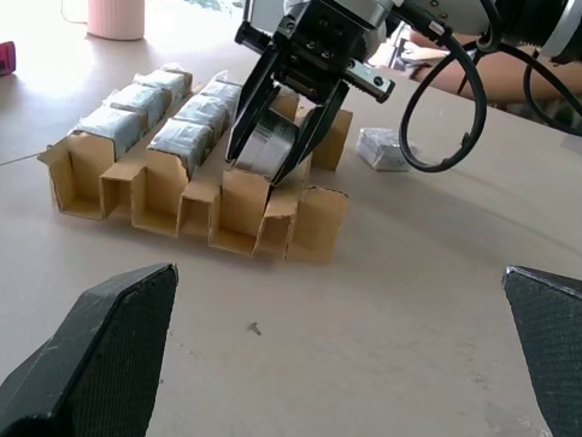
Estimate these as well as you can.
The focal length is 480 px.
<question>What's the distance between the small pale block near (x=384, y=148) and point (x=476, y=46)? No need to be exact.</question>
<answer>4 in.</answer>
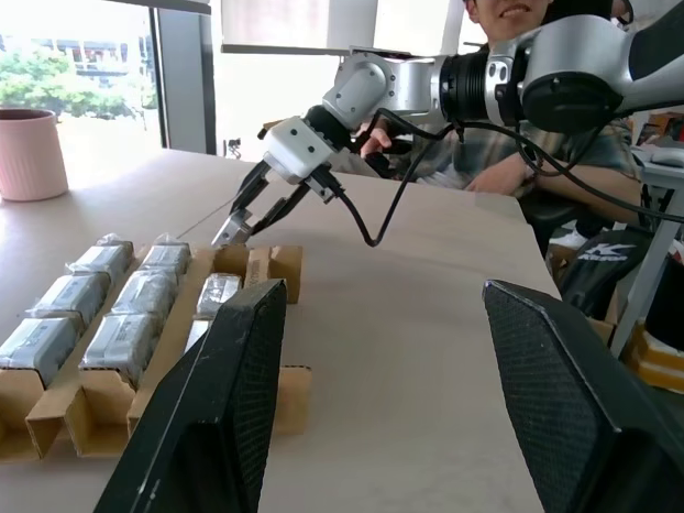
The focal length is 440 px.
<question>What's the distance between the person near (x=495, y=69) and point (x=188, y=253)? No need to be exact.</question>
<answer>11 in.</answer>
